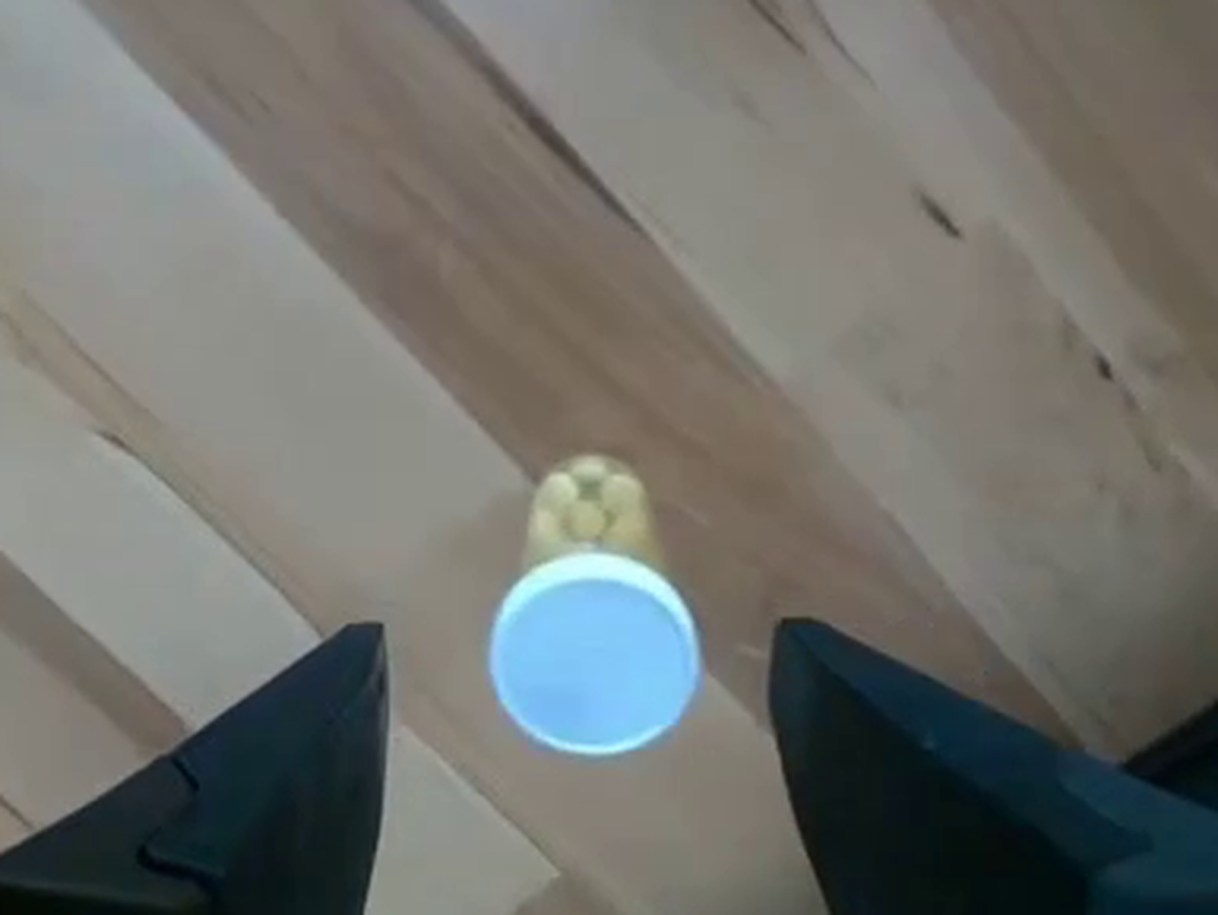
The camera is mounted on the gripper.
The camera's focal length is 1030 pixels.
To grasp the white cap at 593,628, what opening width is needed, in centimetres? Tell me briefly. For the white cap at 593,628, the width is 2.6 cm.
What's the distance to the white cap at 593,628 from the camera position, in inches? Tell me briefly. In this image, the depth of the white cap at 593,628 is roughly 5.1 in.
